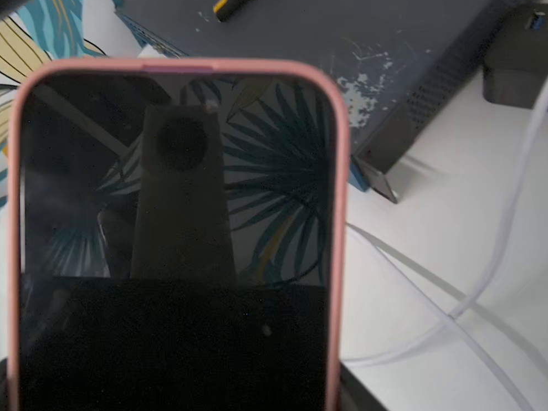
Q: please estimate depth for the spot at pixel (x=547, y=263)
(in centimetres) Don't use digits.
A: twenty-four centimetres
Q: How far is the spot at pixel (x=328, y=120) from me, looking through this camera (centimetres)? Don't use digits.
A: eight centimetres
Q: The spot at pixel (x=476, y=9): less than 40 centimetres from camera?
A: yes
